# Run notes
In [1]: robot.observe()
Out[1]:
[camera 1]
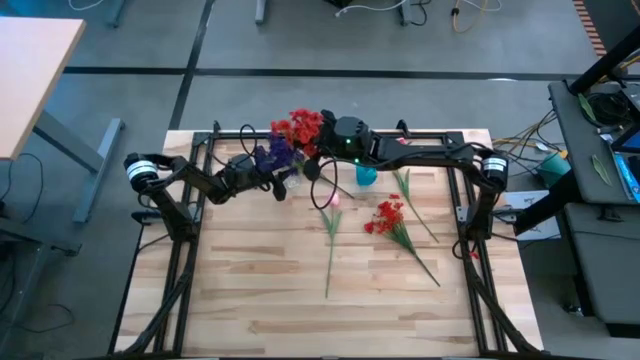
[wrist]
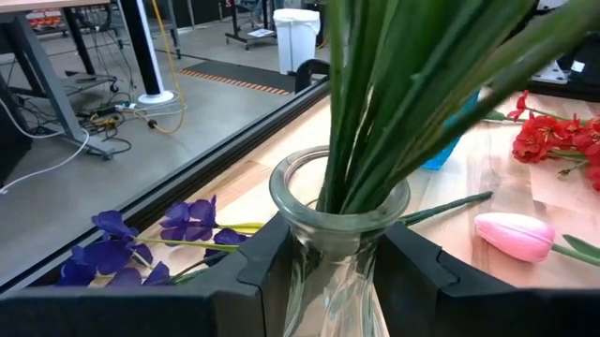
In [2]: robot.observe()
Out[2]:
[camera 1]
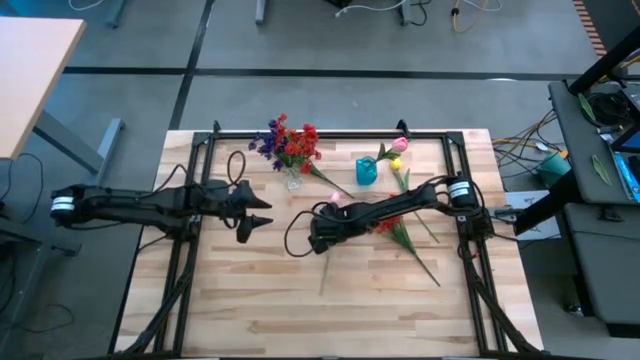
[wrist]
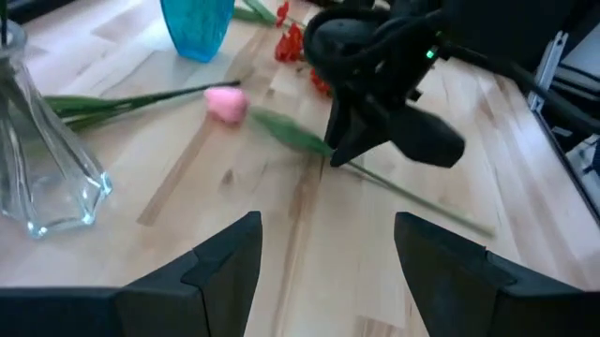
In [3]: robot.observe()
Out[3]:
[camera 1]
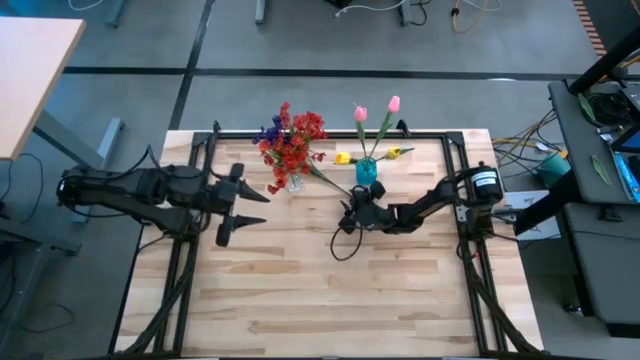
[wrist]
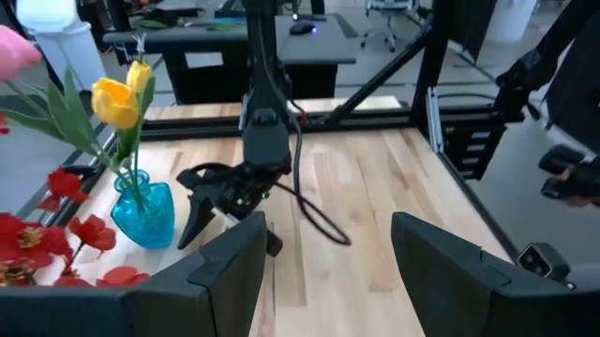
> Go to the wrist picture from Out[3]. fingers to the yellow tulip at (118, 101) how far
24.5 centimeters
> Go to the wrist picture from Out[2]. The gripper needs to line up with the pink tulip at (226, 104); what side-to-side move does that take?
8.6 centimeters left
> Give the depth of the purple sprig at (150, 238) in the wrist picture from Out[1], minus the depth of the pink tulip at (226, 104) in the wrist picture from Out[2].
-7.3 centimeters
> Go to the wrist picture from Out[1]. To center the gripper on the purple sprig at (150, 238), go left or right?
left
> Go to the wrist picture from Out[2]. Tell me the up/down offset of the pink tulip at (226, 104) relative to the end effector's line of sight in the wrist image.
1.5 centimeters up
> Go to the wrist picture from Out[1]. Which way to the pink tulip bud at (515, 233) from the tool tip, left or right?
right
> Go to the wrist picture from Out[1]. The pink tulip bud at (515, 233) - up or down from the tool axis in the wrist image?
down
